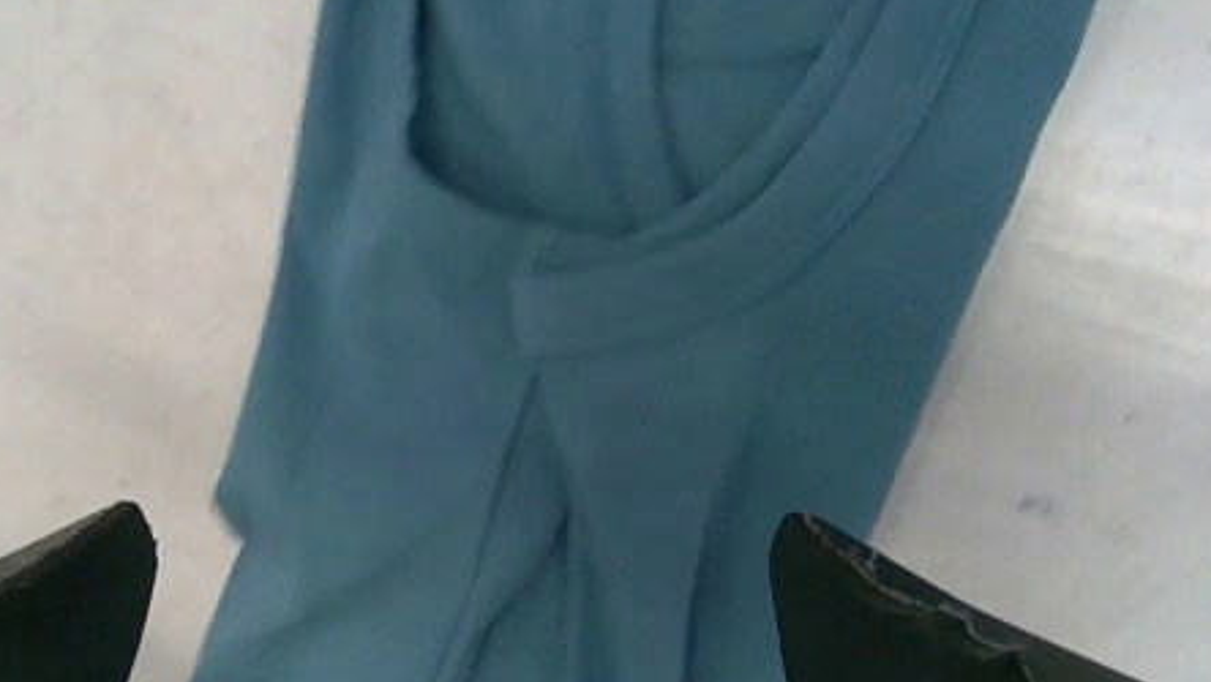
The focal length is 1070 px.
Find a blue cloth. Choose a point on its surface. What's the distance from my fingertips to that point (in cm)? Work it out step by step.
Where the fingertips would meet: pixel (457, 539), depth ≈ 14.9 cm
Blue cloth: pixel (661, 165), depth ≈ 25.2 cm
Ahead = object depth - fingertip depth = 25.2 - 14.9 = 10.3 cm
Right of the fingertips ≈ 4.4 cm
Down from the fingertips ≈ -7.7 cm
Distance = sqrt(ahead^2 + right^2 + down^2) = sqrt(10.3^2 + 4.4^2 + (-7.7)^2) = 13.6 cm
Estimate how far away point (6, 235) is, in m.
0.36
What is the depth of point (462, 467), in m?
0.29
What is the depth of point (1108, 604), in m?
0.24
